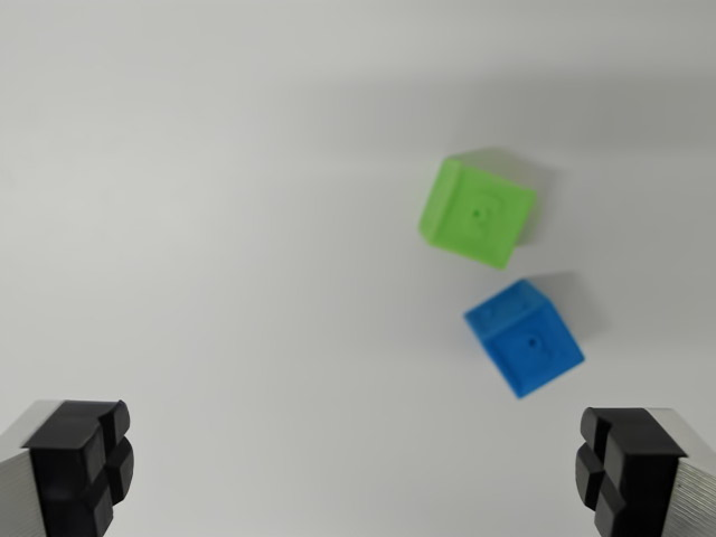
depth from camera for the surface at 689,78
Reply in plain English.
The range from the camera to the surface at 689,78 is 0.397 m.
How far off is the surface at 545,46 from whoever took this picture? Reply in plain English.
The surface at 545,46 appears at a camera distance of 0.388 m.
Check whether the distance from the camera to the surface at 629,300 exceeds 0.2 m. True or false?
True
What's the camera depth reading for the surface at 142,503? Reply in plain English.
Seen from the camera, the surface at 142,503 lies at a depth of 0.460 m.
